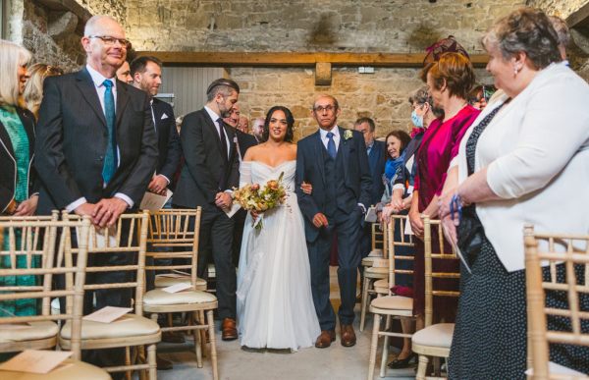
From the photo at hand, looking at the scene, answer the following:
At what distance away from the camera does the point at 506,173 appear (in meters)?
1.79

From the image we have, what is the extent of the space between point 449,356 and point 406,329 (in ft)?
4.98

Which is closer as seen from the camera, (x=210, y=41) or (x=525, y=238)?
(x=525, y=238)

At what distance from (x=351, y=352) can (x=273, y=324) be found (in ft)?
2.01

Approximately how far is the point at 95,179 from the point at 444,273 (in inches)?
74.1

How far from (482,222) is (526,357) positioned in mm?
452

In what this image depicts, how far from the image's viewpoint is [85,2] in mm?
7465

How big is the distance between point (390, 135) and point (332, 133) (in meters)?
1.48

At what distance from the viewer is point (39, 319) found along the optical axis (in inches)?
82.8

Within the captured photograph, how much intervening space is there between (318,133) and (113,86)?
1.93m

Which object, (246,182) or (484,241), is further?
(246,182)

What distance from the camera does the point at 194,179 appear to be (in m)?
4.75

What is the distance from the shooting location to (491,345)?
6.29 ft

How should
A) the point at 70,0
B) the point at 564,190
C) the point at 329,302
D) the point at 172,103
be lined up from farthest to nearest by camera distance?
the point at 172,103 > the point at 70,0 > the point at 329,302 > the point at 564,190

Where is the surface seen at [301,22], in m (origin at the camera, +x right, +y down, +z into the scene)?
(0.12, -2.68, 9.39)

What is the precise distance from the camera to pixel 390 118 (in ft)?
30.7

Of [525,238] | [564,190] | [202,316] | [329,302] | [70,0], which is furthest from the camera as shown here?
[70,0]

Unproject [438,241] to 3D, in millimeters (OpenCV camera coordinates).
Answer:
(751, 266, 3066)

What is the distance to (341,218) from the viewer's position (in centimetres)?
464

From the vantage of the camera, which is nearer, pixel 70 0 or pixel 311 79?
pixel 70 0

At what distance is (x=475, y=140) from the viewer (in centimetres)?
213

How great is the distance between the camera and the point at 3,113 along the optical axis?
3.20m

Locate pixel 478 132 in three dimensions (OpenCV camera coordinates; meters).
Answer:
(0.66, -0.21, 2.12)
